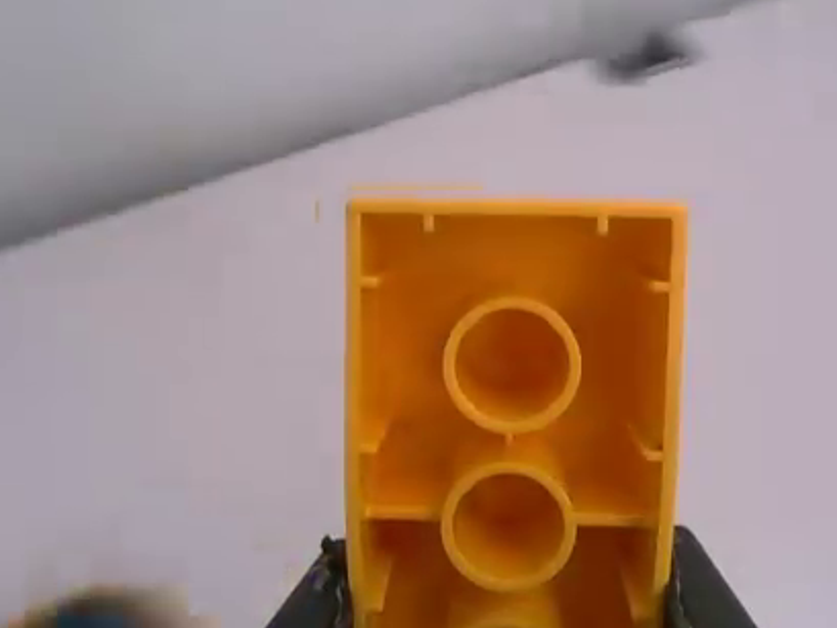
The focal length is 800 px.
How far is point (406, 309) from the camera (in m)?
0.087
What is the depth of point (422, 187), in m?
0.410
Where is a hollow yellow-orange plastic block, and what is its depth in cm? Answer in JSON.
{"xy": [516, 328], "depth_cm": 8.3}
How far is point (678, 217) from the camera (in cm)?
8.0
